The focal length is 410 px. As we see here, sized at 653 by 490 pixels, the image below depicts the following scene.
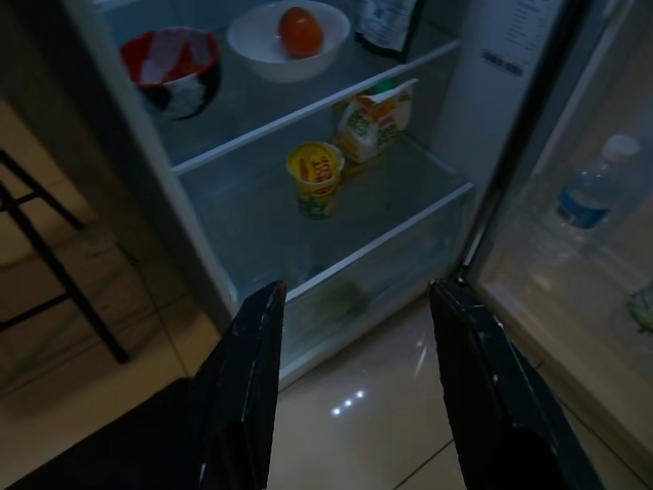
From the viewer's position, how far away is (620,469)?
0.74m

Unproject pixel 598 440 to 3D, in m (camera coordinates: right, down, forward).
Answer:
(0.510, 0.367, 0.769)

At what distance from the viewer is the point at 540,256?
67.3 centimetres

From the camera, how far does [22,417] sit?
881 mm

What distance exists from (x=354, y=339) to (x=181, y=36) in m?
0.64

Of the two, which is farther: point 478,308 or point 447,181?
point 447,181

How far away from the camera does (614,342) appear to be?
0.61 metres

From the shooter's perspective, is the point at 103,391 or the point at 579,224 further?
the point at 103,391

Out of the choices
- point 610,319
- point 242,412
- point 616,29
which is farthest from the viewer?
point 610,319

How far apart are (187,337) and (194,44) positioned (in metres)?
0.66

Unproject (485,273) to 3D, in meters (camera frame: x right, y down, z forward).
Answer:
(0.337, 0.061, 0.877)

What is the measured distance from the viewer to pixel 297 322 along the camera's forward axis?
689mm

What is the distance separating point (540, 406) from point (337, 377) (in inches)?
32.46

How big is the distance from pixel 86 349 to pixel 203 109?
2.462ft

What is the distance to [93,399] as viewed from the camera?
89.4 centimetres

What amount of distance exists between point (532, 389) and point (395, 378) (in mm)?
825

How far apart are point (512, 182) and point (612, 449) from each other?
0.54m

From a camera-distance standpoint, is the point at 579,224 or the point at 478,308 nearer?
the point at 478,308

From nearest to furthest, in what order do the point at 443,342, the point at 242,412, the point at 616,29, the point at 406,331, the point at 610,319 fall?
the point at 242,412
the point at 443,342
the point at 616,29
the point at 610,319
the point at 406,331

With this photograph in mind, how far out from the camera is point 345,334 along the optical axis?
832 mm

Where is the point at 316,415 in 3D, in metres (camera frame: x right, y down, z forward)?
(-0.019, 0.338, 0.816)

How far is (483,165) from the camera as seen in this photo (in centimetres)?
72.4

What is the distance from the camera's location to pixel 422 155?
0.82 m
